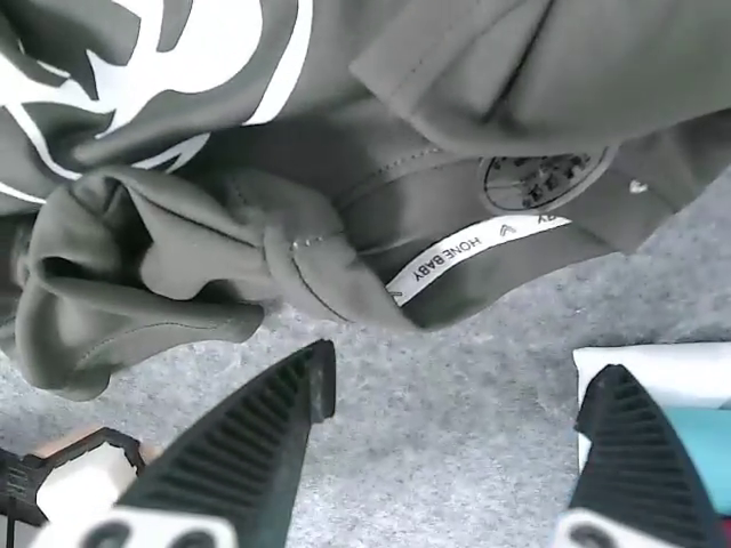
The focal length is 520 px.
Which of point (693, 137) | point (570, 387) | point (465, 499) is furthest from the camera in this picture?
point (465, 499)

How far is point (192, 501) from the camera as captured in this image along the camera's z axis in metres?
0.081

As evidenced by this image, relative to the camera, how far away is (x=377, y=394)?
21.4 cm

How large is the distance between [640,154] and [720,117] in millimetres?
20

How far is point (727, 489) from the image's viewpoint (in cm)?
15.3

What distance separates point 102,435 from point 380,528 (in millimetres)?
146

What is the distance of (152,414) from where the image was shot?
24.1cm

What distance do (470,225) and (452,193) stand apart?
14 mm

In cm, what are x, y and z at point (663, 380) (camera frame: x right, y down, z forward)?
(10.2, 3.7, 17.4)

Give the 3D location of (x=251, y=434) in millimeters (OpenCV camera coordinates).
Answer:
(-20, 31, 97)

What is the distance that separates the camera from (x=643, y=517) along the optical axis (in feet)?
0.254

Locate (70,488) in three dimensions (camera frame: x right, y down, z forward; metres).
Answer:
(-0.141, 0.107, 0.253)

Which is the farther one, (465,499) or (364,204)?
(465,499)

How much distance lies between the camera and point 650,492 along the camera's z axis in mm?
82

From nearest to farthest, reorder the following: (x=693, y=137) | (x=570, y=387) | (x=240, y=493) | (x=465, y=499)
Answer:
(x=240, y=493)
(x=693, y=137)
(x=570, y=387)
(x=465, y=499)

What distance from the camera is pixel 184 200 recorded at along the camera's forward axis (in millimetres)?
134

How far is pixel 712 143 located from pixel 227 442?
0.142 meters

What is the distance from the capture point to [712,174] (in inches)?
5.65

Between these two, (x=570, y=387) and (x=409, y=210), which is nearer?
(x=409, y=210)

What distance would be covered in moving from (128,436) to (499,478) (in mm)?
177

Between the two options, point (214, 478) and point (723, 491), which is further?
point (723, 491)

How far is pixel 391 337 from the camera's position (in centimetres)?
19.6
